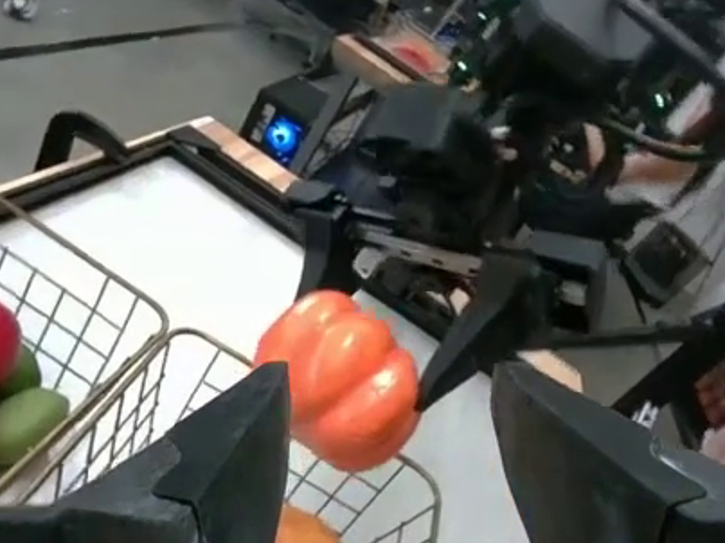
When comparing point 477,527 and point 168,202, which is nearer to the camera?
point 477,527

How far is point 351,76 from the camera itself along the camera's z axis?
2.153 metres

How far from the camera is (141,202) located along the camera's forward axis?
2.286 feet

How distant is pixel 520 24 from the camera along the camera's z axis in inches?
11.04

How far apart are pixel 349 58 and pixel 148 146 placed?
136.7 cm

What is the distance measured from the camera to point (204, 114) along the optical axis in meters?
2.993

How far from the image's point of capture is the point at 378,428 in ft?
0.775

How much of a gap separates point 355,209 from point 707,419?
3.348 metres

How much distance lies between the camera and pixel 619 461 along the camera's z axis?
0.221 ft

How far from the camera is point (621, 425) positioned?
0.255ft

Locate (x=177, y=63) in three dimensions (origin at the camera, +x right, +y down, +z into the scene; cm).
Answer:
(-104.6, -116.6, 326.5)

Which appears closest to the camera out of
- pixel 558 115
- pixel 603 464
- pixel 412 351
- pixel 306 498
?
pixel 603 464

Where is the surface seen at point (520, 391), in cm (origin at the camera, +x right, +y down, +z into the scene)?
(2.5, 1.9, 9.2)

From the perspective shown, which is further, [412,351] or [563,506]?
[412,351]

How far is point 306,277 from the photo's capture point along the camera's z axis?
31.9 cm

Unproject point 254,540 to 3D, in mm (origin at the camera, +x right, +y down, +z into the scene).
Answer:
(-15, 37, 78)

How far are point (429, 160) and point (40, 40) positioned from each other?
3005 millimetres

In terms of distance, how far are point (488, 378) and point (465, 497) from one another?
0.784 ft

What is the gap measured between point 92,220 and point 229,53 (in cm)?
352.4

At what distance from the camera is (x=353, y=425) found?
0.770ft

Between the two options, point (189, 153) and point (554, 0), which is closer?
point (554, 0)

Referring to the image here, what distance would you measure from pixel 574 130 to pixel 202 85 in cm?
324.1

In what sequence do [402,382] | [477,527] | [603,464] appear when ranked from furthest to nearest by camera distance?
[477,527], [402,382], [603,464]
